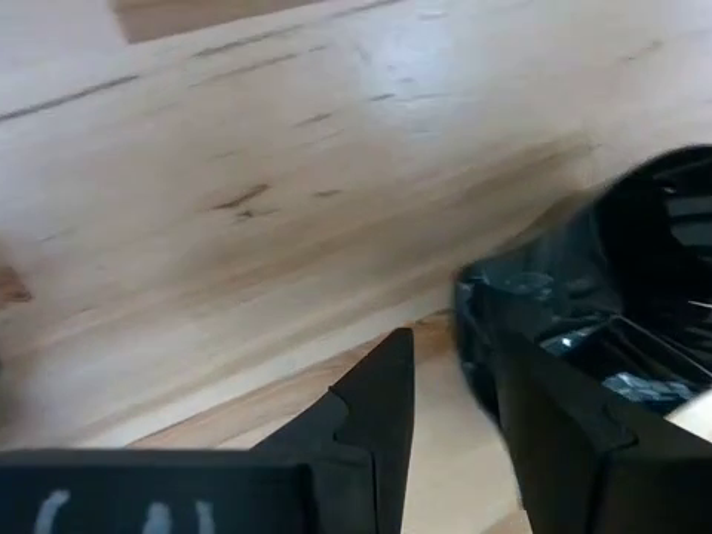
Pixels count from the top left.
Would moving the gripper 8 centimetres in its pointing direction leave it still before the glossy black mini plate at pixel (638, 267)?

No.

Give the two-axis move, ignoring depth, that centers the gripper on the glossy black mini plate at pixel (638, 267). (Unit: cm)

Right 5.7 centimetres, up 0.6 centimetres.

